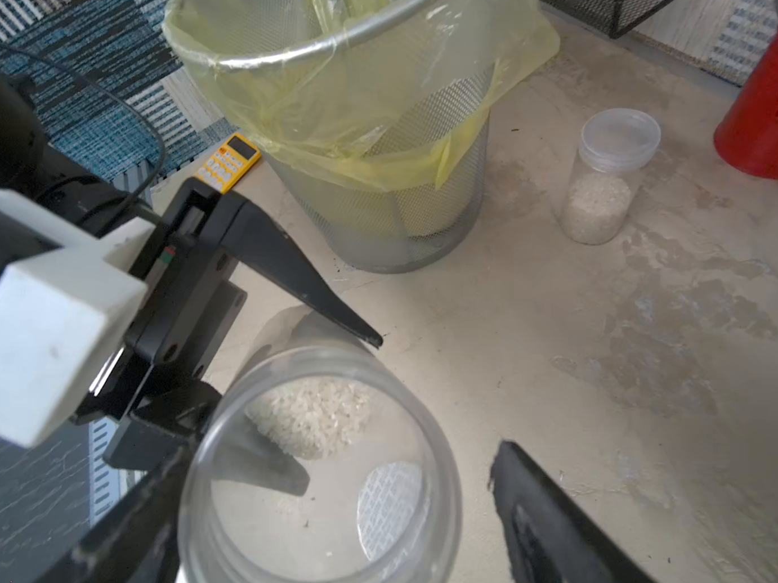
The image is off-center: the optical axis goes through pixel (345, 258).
Determine the vector, in cm, from the camera's origin to the small jar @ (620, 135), with components along x right, y up, z backward.
[22.5, 9.1, -31.1]

where is the red cup relative to the camera? answer as x, y, z in cm, using x right, y up, z backward.
[39.9, 9.1, -35.3]

